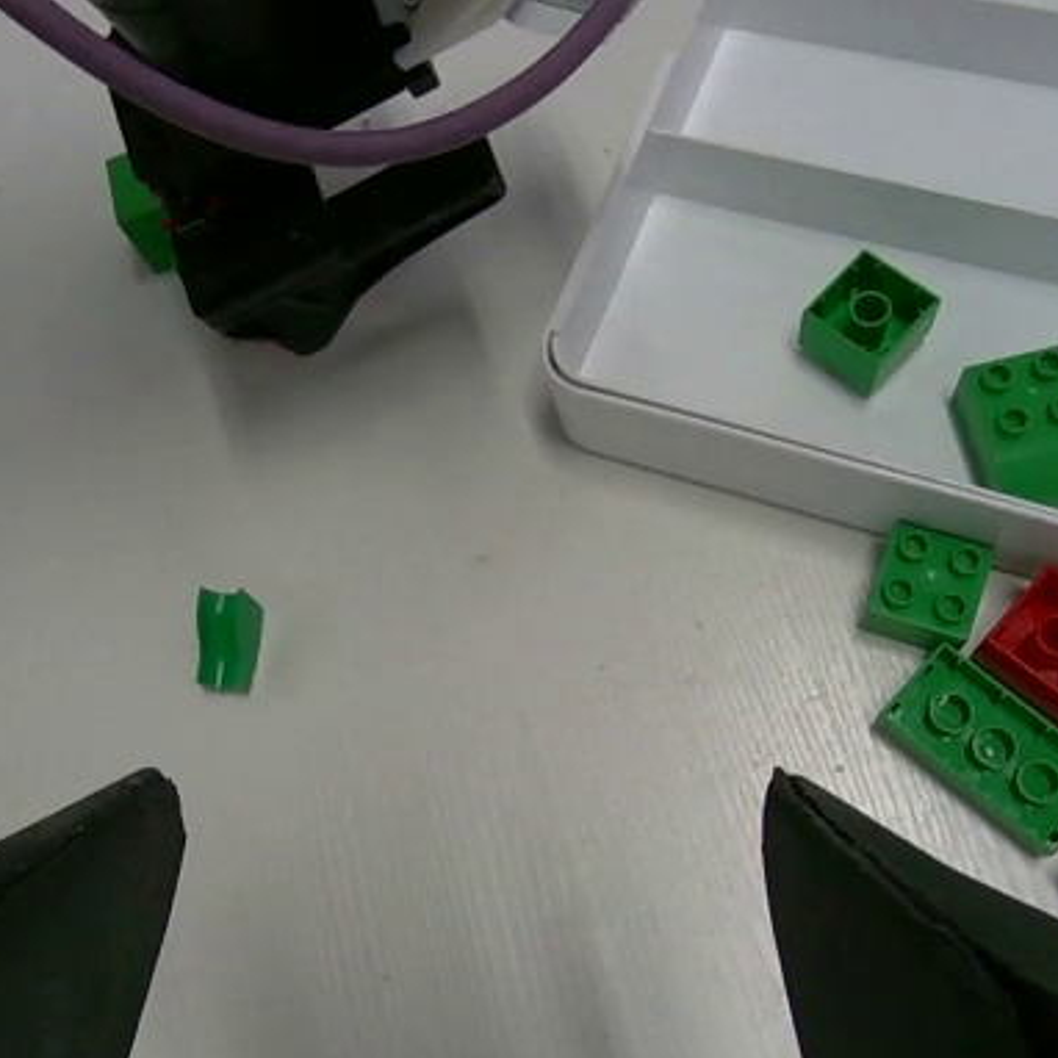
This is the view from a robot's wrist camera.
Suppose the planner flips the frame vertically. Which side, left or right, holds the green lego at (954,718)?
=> Right.
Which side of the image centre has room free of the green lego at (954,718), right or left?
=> Left.
